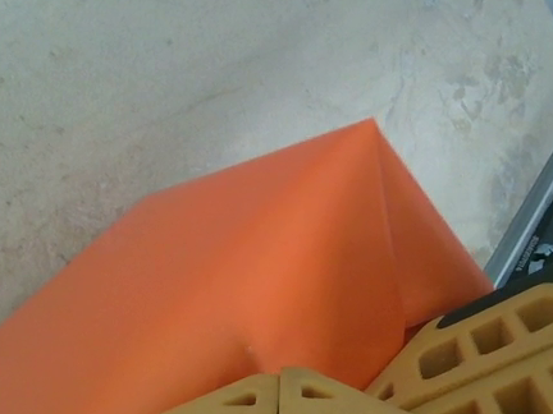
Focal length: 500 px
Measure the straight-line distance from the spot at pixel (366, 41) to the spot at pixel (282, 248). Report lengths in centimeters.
28.0 centimeters
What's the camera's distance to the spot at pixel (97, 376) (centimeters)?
9.7 centimeters
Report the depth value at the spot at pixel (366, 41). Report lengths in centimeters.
35.1 centimeters
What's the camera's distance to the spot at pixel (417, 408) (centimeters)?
10.1 centimeters
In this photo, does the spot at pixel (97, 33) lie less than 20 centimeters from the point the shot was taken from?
No
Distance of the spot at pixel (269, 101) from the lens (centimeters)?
29.7 centimeters
